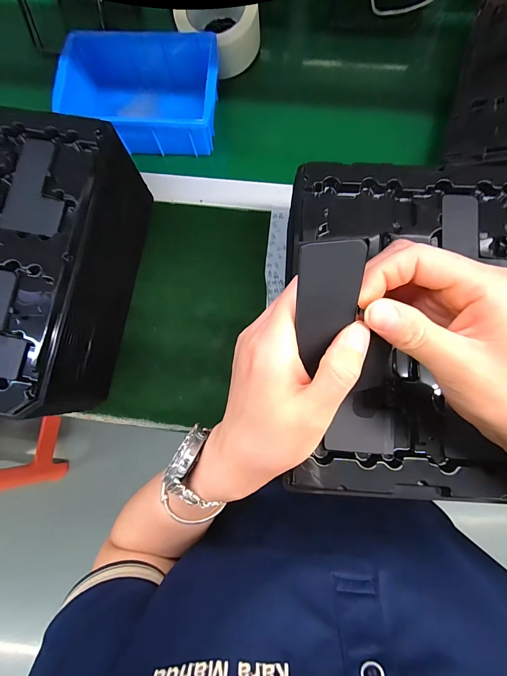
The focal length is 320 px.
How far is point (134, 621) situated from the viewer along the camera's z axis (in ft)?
0.69

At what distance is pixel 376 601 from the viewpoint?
0.662ft

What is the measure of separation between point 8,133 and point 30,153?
0.03m

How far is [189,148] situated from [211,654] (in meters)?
0.50

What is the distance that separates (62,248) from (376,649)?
37.3 cm

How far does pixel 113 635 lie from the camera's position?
0.667 ft

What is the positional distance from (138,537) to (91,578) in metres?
0.04

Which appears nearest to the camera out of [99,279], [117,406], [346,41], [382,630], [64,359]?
[382,630]

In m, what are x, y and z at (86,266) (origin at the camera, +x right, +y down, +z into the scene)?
(-0.167, -0.072, 0.317)

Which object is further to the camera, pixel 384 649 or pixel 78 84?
pixel 78 84

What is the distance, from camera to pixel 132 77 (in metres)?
0.45

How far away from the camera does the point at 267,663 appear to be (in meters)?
0.17

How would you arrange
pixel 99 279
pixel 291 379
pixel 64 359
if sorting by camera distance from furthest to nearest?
pixel 99 279 → pixel 64 359 → pixel 291 379

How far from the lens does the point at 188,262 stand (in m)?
0.43

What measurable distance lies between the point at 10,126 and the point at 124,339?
24.3 centimetres

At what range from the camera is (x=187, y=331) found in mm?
418

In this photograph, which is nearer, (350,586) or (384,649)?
(384,649)

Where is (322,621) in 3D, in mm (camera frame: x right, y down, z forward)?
(41, 171, 191)

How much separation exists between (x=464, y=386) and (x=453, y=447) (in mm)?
140

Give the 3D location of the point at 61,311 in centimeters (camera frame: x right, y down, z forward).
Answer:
(-17.8, -2.5, 29.3)

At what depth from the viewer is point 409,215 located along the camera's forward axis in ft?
0.95

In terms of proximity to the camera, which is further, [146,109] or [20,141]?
[146,109]

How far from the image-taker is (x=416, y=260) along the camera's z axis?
0.16m
